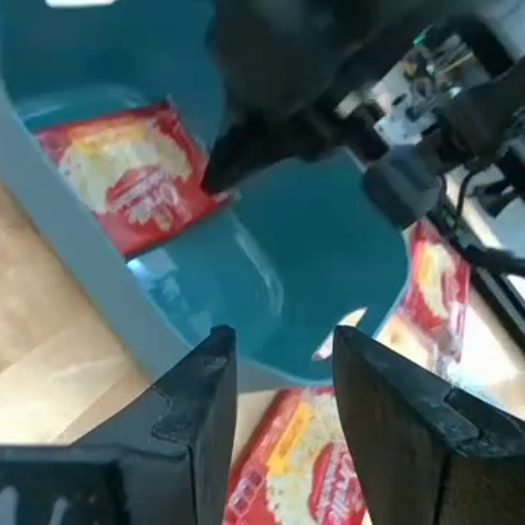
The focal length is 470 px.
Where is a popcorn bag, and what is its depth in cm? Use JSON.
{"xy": [127, 155], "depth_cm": 34.1}
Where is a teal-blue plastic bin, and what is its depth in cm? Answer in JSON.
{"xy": [292, 261], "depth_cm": 38.0}
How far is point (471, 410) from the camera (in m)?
0.065
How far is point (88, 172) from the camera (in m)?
0.313
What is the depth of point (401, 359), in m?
0.084
